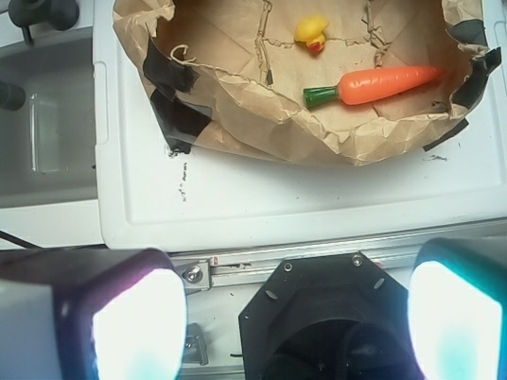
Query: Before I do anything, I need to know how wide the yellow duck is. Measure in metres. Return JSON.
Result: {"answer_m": 0.03}
